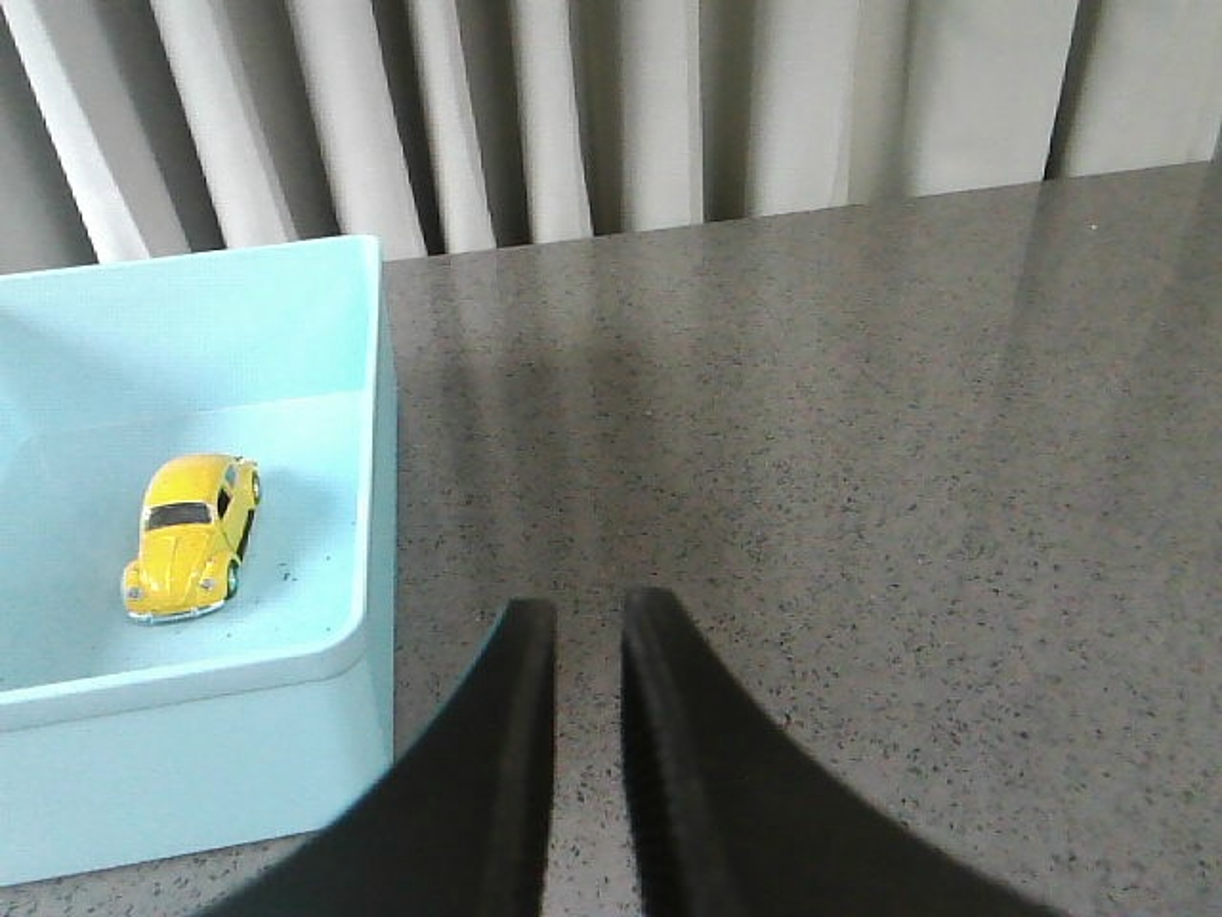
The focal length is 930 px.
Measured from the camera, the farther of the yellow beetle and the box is the yellow beetle.
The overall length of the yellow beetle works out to 8 centimetres.
